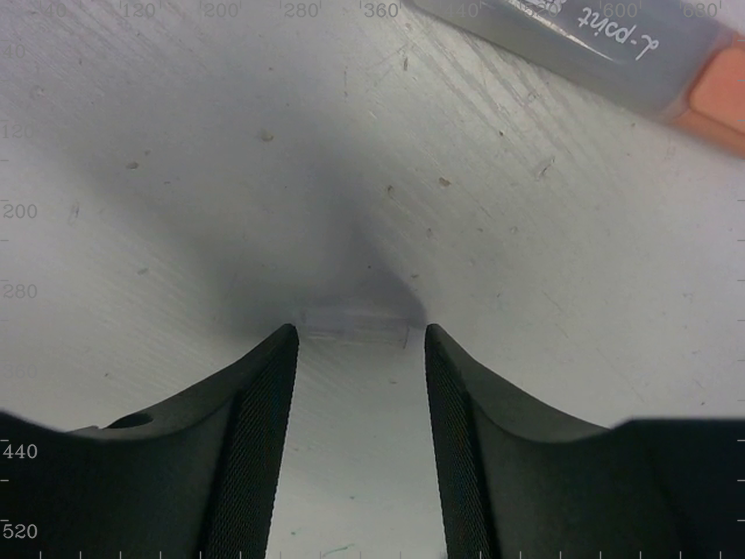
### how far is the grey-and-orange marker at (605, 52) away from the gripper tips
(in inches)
4.3 inches

